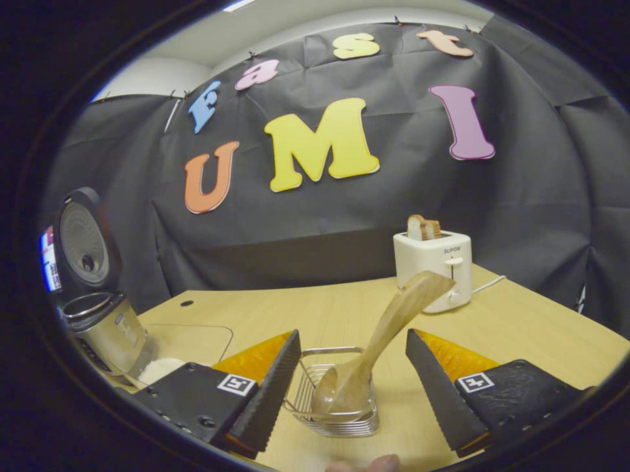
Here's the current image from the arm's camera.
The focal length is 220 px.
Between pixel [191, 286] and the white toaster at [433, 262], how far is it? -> About 101.3 centimetres.
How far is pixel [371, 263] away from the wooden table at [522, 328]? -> About 47.2 centimetres.
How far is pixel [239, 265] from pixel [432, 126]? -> About 84.3 centimetres.
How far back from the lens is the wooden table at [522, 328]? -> About 20.3 centimetres.
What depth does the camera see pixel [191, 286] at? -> About 89.7 centimetres.
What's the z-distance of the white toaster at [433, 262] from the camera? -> About 35.0 centimetres.
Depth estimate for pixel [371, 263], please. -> About 63.4 centimetres.
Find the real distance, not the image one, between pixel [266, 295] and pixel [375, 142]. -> About 63.4 centimetres.
